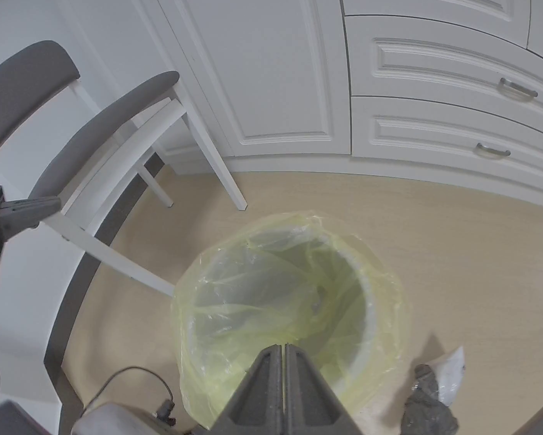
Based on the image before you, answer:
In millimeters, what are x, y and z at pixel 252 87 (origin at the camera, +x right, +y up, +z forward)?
(-53, 348, 492)

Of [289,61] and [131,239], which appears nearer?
[289,61]

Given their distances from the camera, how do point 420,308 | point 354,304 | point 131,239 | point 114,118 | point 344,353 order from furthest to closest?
point 131,239
point 420,308
point 114,118
point 354,304
point 344,353

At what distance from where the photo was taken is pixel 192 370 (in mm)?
172

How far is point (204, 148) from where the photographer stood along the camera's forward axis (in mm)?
485

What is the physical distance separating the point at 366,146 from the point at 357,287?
0.459 meters

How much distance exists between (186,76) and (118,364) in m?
0.892

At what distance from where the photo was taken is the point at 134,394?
36.6 cm

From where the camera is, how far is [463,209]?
1.441ft

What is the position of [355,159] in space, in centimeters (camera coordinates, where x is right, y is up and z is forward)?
(25.5, 18.2, 58.2)

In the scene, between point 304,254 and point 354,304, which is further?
point 304,254

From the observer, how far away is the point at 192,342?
18.2 centimetres

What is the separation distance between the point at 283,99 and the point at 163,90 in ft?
0.981

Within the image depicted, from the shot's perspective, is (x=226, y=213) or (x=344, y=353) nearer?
(x=344, y=353)

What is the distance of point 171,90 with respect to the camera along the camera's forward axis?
1.188ft

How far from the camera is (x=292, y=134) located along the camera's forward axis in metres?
0.582

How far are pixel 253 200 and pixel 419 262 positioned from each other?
0.524m

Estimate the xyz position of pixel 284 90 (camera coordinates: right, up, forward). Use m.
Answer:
(0.030, 0.327, 0.476)

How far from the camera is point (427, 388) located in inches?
8.16

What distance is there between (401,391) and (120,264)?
0.575 m

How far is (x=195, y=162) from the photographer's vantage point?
0.821m

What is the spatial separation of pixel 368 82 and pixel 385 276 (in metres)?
0.427

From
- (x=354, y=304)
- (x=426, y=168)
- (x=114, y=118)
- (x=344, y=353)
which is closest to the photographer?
(x=344, y=353)
